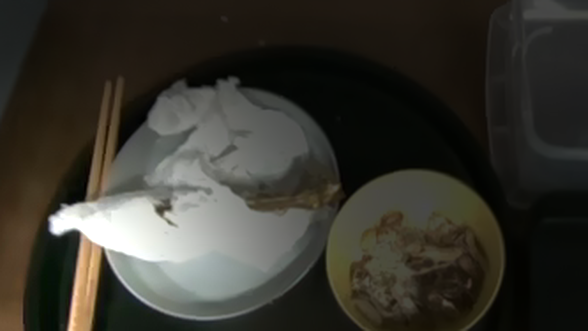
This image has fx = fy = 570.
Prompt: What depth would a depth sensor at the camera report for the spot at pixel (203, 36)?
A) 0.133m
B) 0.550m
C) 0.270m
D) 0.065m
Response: B

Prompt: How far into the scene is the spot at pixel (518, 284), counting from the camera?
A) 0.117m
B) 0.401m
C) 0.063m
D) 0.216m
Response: B

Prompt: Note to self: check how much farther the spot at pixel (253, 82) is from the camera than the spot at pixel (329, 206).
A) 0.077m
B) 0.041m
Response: A

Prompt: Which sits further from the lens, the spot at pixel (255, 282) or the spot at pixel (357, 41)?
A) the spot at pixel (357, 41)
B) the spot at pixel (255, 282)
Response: A

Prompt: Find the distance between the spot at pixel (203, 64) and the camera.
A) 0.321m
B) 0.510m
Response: B

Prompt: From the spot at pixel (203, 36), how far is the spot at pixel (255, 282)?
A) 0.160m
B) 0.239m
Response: B

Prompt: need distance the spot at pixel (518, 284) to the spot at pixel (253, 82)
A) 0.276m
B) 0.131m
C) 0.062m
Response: A

